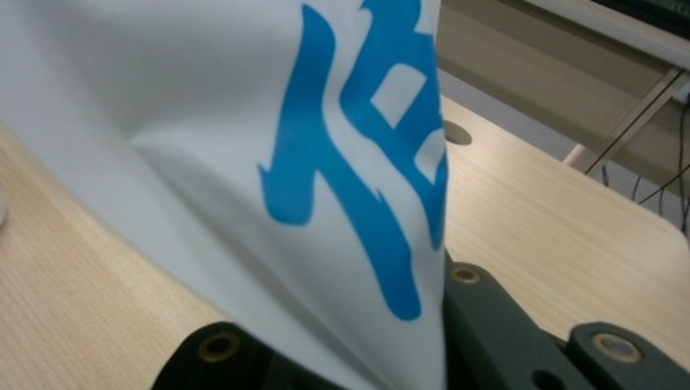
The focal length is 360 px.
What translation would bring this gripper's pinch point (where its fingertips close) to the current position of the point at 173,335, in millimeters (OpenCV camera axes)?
(-84, 55, 42)

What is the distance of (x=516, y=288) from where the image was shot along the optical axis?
0.765 ft

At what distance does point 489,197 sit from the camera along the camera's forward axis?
304mm

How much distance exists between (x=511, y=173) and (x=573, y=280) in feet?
0.410

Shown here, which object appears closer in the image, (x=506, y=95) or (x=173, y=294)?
(x=173, y=294)

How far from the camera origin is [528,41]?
2.994 ft

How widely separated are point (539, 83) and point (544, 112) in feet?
0.279

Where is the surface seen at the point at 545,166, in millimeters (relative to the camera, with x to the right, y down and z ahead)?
(217, -30, 380)

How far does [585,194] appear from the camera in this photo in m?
0.359

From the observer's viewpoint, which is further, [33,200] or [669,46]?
[669,46]

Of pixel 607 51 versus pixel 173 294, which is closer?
pixel 173 294

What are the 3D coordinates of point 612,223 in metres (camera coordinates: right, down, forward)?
(0.253, 0.027, 0.331)

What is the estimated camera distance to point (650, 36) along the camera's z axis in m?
0.722

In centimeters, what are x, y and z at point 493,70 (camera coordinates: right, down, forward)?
(42.3, -35.2, 99.8)

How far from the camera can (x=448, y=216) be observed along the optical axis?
269mm

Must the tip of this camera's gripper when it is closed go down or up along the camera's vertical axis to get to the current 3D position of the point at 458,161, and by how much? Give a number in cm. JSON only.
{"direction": "up", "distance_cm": 3.8}

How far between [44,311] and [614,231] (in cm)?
41.0

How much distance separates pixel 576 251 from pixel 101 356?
31.9 centimetres

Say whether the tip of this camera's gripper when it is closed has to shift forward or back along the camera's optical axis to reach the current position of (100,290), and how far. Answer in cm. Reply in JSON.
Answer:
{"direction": "forward", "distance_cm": 4.8}

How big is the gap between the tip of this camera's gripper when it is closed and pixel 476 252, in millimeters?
164

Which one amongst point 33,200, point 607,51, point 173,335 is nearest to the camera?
point 173,335

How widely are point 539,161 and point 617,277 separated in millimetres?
150

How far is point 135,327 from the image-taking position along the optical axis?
152mm

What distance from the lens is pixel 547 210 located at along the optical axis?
316mm

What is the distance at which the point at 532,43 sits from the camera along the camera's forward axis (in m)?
0.910

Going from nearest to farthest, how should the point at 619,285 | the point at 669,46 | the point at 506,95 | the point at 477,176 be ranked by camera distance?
the point at 619,285
the point at 477,176
the point at 669,46
the point at 506,95

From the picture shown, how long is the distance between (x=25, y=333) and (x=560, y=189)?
408 mm
